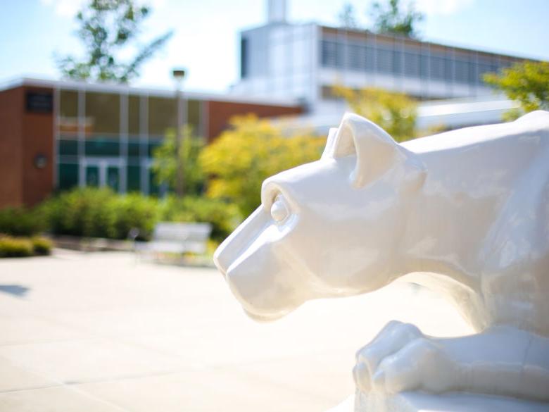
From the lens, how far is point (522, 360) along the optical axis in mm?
2564

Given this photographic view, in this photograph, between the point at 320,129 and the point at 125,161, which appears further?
the point at 125,161

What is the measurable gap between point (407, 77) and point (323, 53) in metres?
5.59

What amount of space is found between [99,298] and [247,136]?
37.4ft

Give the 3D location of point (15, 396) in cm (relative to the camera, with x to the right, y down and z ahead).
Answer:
(-177, 130, 492)

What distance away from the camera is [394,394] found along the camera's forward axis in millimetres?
2527

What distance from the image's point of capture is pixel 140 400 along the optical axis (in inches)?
195

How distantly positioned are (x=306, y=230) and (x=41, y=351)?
4.47 meters

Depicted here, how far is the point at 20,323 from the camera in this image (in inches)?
308

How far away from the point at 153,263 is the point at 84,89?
14506 millimetres

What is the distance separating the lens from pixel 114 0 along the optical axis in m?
40.3

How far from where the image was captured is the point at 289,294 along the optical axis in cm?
285

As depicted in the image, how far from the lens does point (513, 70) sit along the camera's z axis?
920 centimetres

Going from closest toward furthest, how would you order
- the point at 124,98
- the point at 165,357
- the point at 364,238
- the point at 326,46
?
the point at 364,238 → the point at 165,357 → the point at 124,98 → the point at 326,46

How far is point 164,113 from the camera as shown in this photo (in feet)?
97.8

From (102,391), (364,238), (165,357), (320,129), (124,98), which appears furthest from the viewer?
(124,98)

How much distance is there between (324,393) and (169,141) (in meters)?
23.5

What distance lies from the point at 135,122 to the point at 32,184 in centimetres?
490

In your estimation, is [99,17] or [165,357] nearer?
[165,357]

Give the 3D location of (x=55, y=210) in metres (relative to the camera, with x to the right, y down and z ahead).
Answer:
(-6.68, 0.13, 21.97)

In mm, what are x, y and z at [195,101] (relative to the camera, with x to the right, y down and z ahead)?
(-3300, -4341, 30031)

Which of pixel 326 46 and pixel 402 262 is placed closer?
pixel 402 262

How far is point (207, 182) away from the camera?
2852 cm
